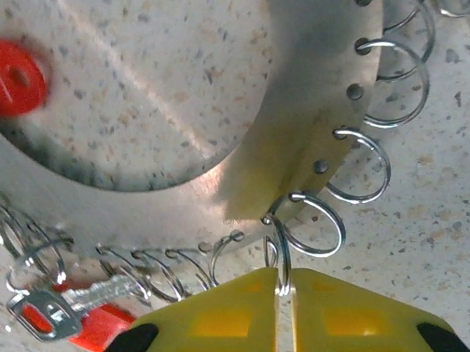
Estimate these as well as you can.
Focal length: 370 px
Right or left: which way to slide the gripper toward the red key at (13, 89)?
left

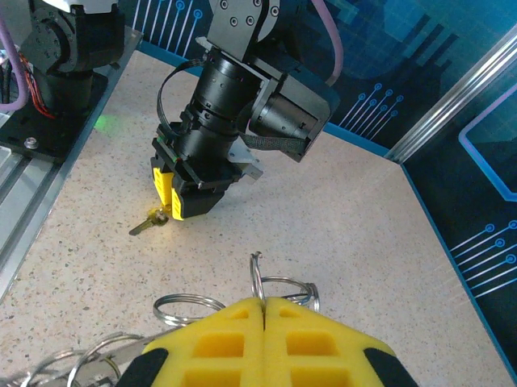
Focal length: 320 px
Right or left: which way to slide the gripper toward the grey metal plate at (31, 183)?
left

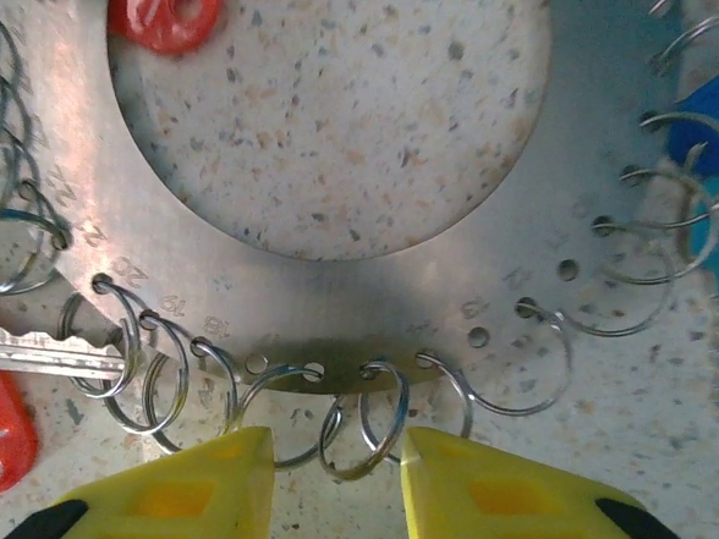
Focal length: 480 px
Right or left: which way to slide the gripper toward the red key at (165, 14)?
left

